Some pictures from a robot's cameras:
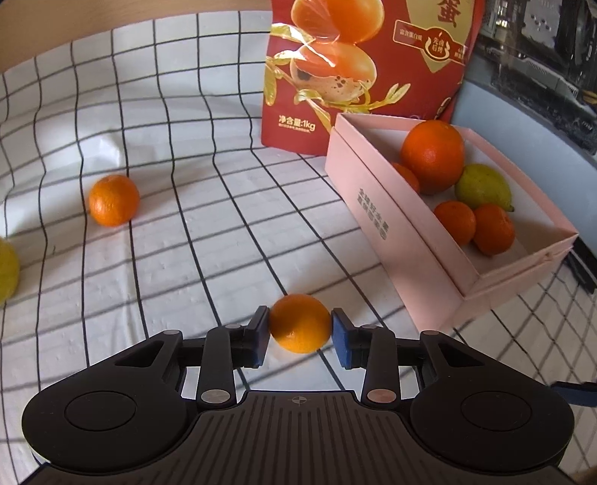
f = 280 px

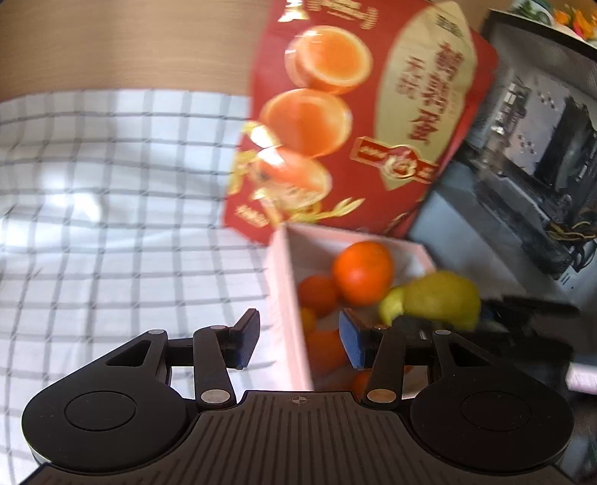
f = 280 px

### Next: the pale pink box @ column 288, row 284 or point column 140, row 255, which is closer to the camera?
Checking the pale pink box @ column 288, row 284 against point column 140, row 255, the one with less depth is the pale pink box @ column 288, row 284.

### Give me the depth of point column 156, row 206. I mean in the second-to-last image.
Along the camera's viewing axis, point column 156, row 206 is 22.7 cm out.

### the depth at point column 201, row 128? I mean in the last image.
Seen from the camera, point column 201, row 128 lies at a depth of 31.2 cm.

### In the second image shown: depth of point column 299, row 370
The distance from the camera to point column 299, row 370 is 18.0 cm.

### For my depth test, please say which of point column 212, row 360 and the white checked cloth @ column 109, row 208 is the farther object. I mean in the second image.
Between the white checked cloth @ column 109, row 208 and point column 212, row 360, the one that lies farther from the camera is the white checked cloth @ column 109, row 208.

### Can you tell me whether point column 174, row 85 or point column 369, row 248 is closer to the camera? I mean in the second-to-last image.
Between point column 174, row 85 and point column 369, row 248, the one more in the foreground is point column 369, row 248.

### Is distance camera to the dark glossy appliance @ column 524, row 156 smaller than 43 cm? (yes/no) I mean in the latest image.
yes

